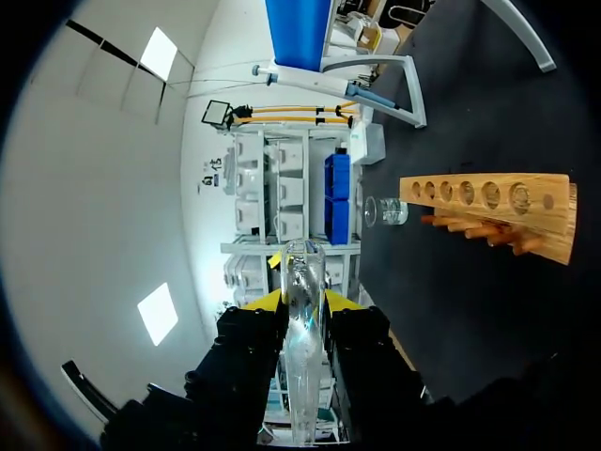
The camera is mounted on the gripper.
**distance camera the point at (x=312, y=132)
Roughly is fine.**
7 feet

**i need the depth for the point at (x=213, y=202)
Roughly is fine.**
8 feet

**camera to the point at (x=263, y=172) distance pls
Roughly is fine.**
6 feet

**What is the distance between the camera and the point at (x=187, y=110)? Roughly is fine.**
7 feet

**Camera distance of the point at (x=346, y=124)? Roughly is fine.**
6 feet

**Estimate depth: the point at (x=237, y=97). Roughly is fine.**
7 feet

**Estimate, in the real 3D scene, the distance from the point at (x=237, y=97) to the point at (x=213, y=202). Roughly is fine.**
5 feet

